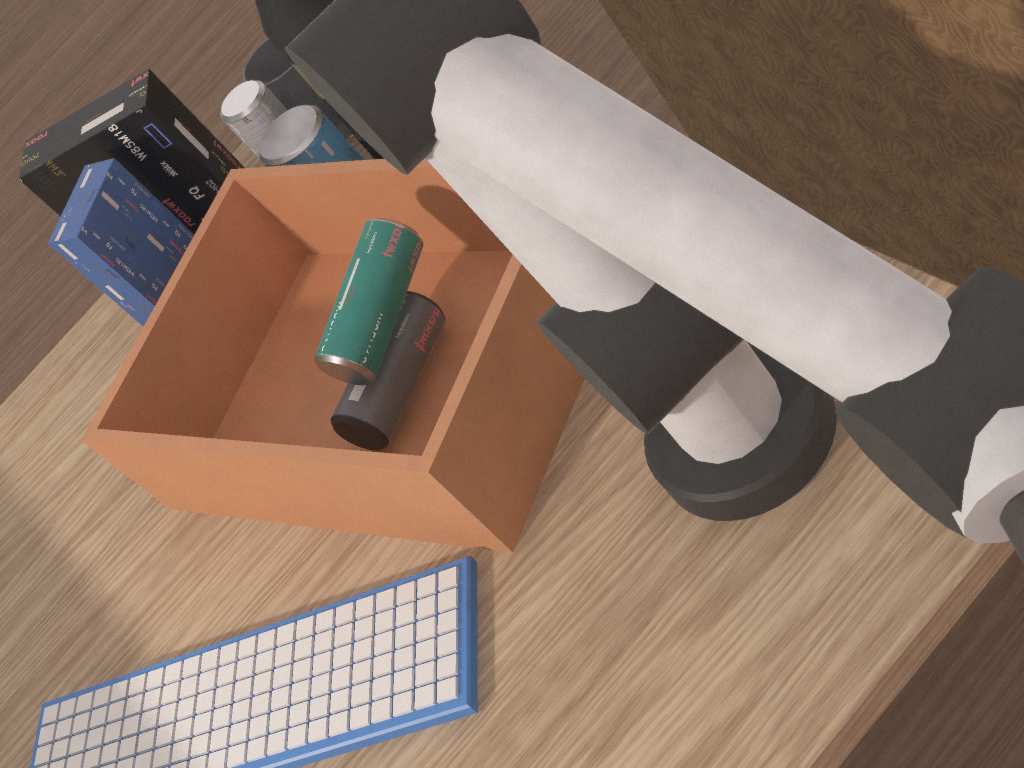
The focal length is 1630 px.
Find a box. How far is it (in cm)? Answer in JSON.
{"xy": [120, 237], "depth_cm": 152.6}
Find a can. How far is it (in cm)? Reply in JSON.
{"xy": [369, 301], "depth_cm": 133.0}
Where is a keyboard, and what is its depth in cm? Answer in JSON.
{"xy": [286, 686], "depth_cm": 126.1}
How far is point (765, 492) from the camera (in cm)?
111.8
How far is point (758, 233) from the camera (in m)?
0.913
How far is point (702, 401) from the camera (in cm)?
108.5
